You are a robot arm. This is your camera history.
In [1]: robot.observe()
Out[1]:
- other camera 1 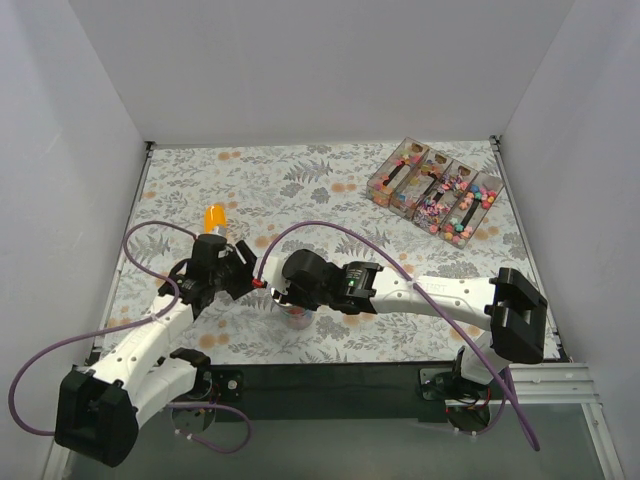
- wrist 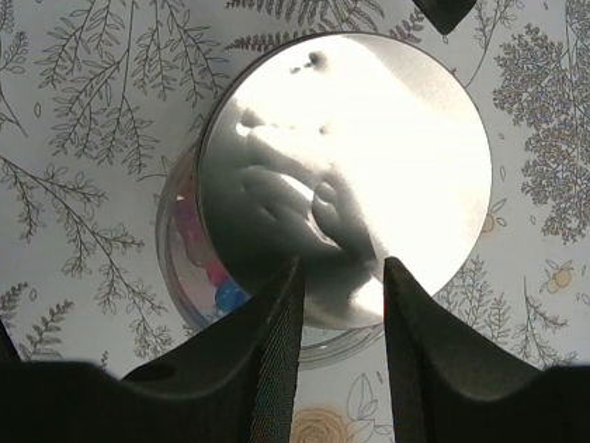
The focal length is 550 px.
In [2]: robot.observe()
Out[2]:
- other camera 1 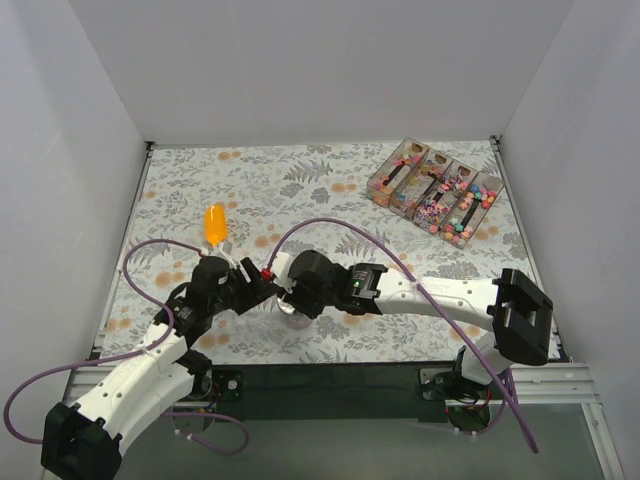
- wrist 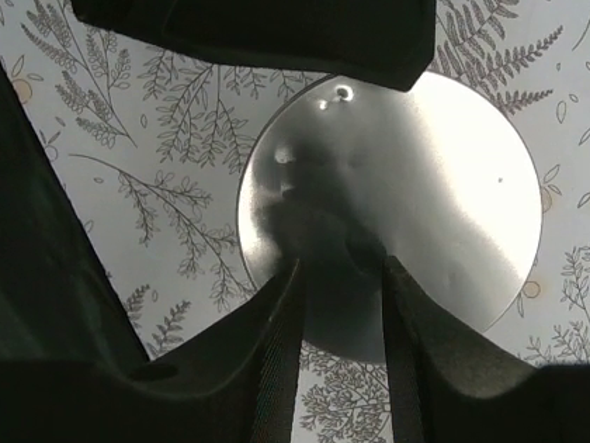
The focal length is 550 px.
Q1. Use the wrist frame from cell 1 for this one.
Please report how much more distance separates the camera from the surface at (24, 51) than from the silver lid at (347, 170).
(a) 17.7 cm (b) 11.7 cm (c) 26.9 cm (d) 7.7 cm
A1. d

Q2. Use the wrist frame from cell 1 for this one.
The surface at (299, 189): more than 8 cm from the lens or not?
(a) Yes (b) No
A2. a

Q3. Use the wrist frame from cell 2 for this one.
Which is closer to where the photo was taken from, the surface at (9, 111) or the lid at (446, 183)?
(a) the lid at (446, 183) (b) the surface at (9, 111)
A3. a

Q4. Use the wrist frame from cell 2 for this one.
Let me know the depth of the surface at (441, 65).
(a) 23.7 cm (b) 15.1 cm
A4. a

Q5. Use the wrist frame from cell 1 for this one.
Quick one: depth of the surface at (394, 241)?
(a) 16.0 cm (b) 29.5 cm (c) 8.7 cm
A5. a

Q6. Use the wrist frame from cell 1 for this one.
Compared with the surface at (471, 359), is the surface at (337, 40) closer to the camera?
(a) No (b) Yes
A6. a

